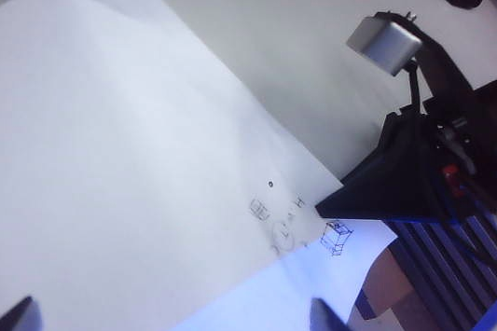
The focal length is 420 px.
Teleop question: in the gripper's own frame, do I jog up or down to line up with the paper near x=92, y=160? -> down
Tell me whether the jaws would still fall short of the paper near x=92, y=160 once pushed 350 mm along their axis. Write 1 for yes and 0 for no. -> 0
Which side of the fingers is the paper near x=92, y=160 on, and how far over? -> 63 mm to the left
